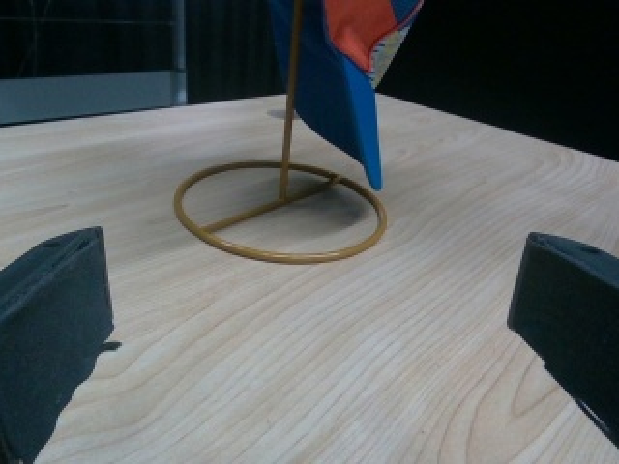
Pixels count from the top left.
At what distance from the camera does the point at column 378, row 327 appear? 219 millimeters
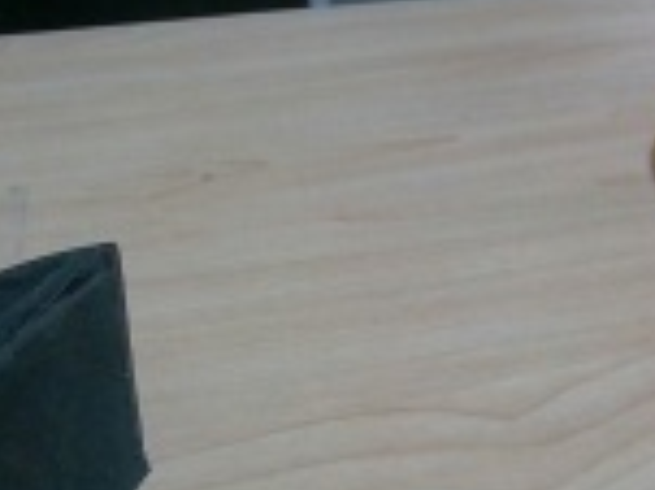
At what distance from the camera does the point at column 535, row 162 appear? 334 millimeters
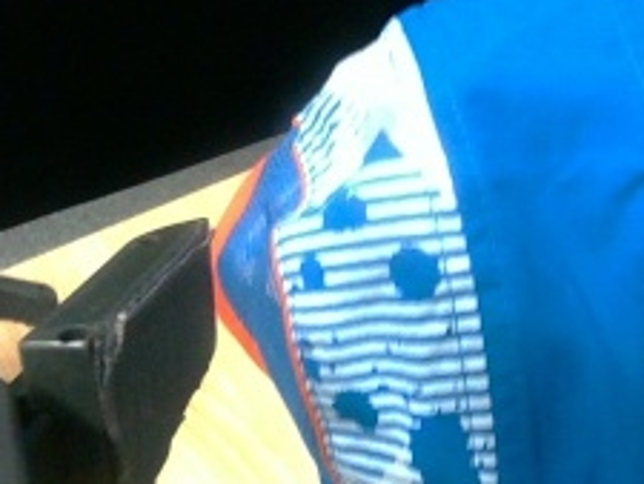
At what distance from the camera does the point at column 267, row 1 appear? 1265 millimeters
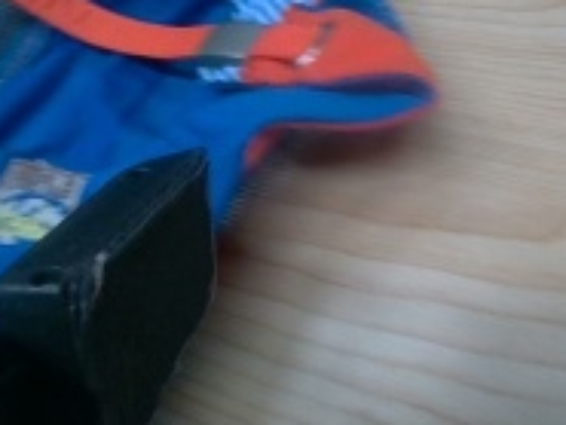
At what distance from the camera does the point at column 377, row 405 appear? 155 millimeters
